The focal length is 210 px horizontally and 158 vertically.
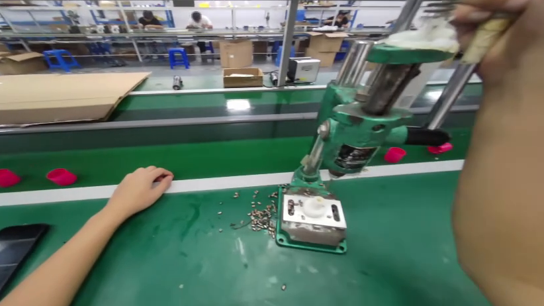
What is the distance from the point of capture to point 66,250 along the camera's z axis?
282mm

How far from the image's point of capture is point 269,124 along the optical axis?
1220 millimetres

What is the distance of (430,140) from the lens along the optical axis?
24.8cm

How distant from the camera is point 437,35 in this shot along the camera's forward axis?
13.2cm

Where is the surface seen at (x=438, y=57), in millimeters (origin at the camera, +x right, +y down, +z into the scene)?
(110, -85, 142)

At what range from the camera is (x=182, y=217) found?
395 mm

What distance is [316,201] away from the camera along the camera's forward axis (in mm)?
363

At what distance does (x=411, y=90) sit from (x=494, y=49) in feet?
0.508

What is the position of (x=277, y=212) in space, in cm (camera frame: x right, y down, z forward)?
(0.8, 14.7, 42.0)

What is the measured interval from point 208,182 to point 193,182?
0.033 m

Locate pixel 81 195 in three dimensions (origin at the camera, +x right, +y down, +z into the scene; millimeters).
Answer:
(-355, 107, 357)

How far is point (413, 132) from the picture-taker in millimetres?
237

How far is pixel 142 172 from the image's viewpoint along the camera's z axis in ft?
1.386

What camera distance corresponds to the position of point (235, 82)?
0.952m
